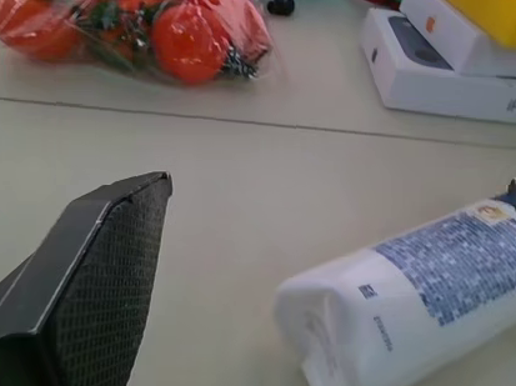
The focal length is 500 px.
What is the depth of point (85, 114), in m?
0.243
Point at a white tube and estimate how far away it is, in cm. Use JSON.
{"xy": [377, 317], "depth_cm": 14.2}
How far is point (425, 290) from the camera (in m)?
0.153
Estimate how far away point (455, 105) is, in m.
0.320
